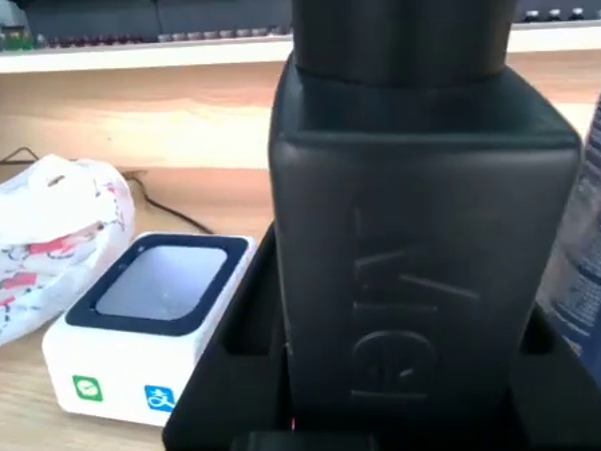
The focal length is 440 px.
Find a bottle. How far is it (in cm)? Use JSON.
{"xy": [424, 149], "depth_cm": 4.9}
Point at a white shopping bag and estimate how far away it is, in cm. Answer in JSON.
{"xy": [16, 245], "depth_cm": 43.9}
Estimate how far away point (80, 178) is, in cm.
44.7
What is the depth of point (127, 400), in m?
0.24
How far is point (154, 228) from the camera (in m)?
0.48
